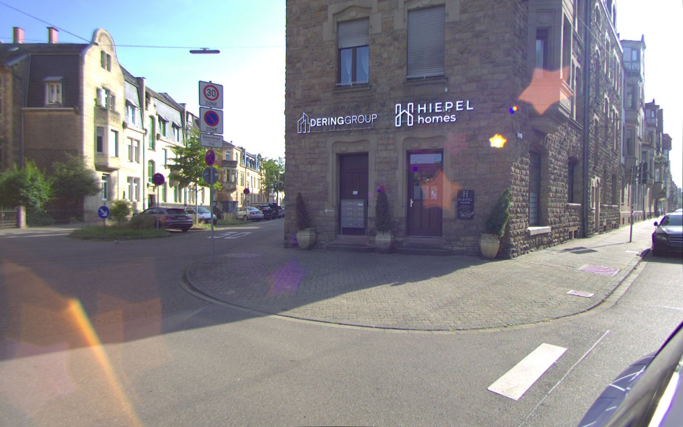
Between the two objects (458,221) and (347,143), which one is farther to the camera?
(347,143)

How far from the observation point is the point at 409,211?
11195 mm

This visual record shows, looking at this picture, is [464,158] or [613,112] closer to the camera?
[464,158]

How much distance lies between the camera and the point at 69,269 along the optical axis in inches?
328

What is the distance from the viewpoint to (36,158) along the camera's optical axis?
27.5m

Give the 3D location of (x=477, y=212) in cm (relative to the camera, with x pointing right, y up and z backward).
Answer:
(398, -8, -1001)

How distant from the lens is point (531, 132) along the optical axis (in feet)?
35.8

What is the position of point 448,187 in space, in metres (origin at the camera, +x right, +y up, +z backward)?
(3.23, 0.61, -10.27)

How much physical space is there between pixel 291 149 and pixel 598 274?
903 cm

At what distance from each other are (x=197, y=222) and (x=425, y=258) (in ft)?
60.9

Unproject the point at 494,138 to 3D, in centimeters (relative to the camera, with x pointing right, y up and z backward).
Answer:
(439, 190, -981)

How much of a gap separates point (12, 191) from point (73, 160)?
5276mm

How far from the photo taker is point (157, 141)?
3846 centimetres

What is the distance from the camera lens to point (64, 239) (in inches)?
605

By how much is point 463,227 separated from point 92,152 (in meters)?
30.0

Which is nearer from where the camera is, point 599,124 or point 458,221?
point 458,221

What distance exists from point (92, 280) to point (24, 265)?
10.2ft

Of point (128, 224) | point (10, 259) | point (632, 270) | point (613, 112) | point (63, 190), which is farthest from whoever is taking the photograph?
point (63, 190)

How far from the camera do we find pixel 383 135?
10.8 meters

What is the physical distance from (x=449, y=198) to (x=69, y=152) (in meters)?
29.7

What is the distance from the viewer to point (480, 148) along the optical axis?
9.93 metres

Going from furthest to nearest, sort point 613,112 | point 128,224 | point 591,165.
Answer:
point 613,112, point 128,224, point 591,165

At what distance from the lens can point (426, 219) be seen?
1111cm
